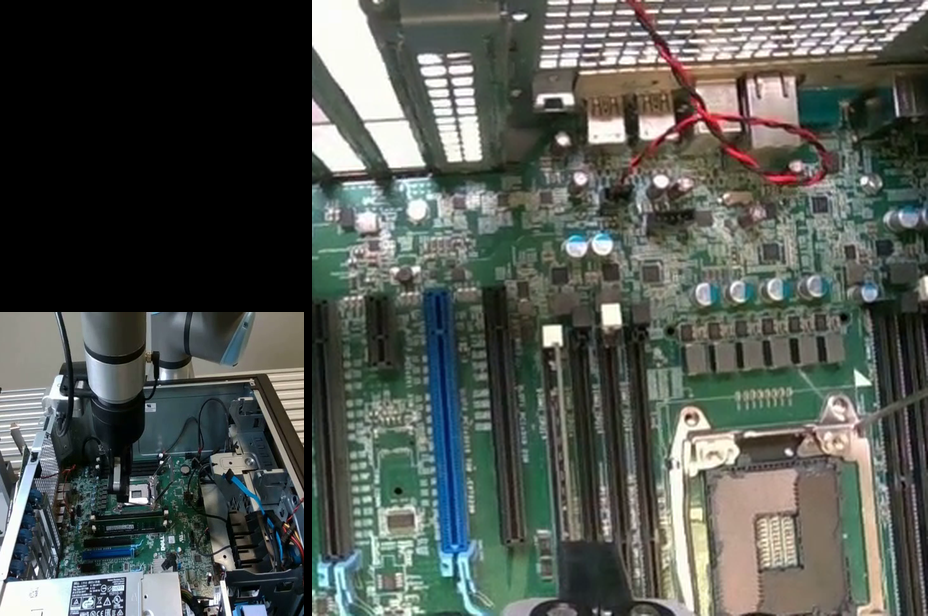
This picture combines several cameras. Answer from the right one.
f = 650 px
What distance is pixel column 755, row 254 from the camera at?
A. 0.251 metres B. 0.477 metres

A

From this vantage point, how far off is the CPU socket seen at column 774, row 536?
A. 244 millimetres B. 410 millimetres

A

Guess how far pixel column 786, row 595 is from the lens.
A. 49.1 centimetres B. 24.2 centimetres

B

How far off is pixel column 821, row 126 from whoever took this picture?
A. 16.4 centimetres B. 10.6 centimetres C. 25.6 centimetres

C

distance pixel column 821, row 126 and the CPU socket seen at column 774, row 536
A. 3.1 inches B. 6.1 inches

B

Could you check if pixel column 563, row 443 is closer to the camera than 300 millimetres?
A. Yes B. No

A

